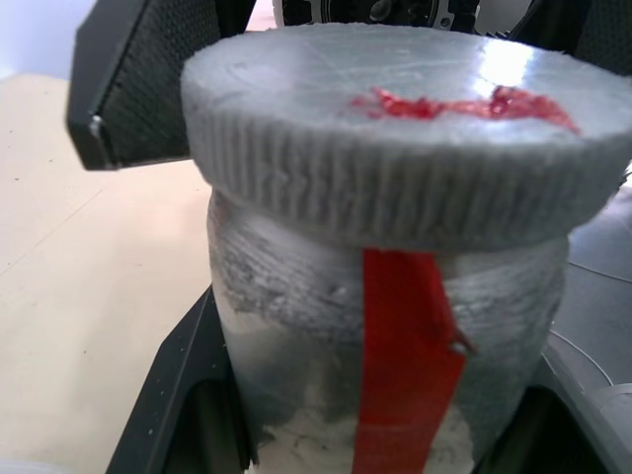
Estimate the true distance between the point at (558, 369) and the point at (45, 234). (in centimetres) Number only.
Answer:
36.3
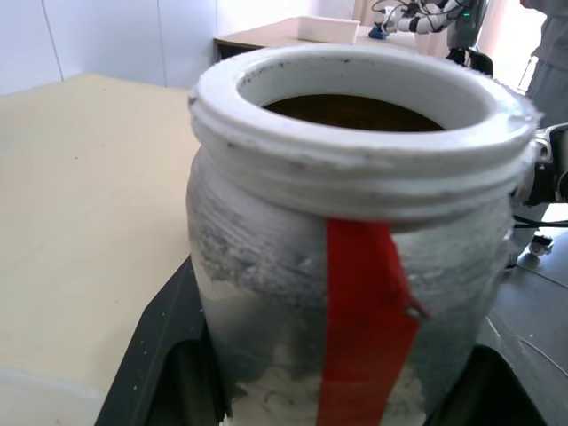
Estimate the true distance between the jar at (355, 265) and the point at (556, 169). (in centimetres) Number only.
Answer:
31.2
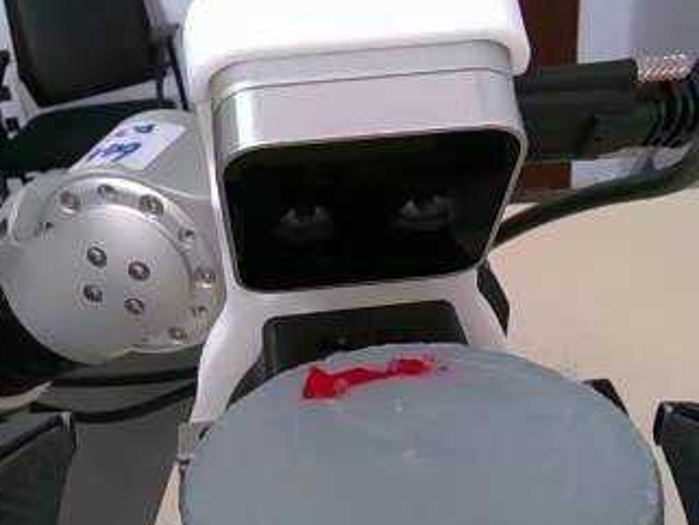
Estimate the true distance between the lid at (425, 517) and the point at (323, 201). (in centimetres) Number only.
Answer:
6.0
